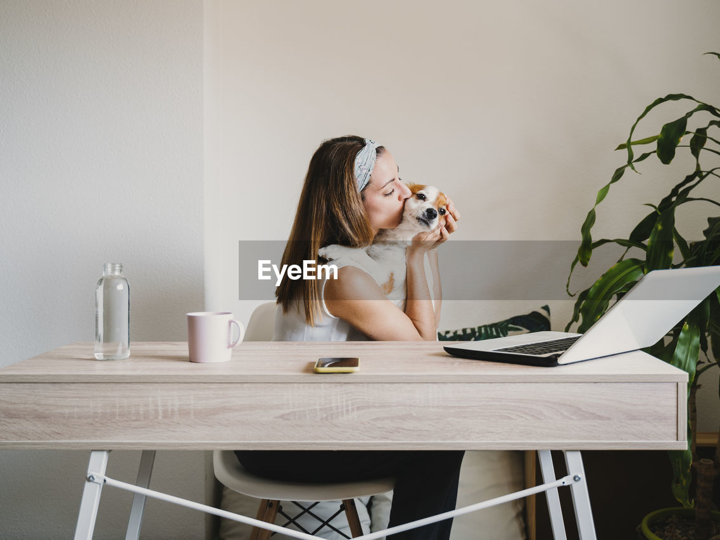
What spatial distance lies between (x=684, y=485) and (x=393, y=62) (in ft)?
5.08

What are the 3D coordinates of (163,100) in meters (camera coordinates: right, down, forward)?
(-0.57, -0.49, 1.66)

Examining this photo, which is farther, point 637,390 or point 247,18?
point 247,18

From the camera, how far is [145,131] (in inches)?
65.5

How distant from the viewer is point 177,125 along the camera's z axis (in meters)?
1.67

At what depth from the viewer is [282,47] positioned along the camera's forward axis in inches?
79.7

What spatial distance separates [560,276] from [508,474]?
727 millimetres

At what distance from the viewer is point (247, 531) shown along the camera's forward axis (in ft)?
5.70

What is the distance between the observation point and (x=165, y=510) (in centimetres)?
169

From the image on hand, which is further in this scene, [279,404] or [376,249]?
[376,249]

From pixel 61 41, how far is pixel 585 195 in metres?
1.74

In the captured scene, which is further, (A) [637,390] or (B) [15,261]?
(B) [15,261]

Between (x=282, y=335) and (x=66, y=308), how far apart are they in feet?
2.40

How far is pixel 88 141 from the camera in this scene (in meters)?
1.66

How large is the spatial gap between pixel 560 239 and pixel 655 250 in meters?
0.62

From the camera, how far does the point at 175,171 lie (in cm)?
167

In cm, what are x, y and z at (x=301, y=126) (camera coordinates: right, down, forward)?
(-21, -50, 204)

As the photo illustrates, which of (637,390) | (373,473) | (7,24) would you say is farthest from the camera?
(7,24)

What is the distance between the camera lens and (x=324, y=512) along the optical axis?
1.73m

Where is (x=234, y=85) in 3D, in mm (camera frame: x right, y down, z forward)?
(-439, -647, 2024)

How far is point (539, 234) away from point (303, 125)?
0.92 metres

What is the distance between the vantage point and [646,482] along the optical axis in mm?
1723

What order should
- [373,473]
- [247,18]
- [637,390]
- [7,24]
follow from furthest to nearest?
1. [247,18]
2. [7,24]
3. [373,473]
4. [637,390]
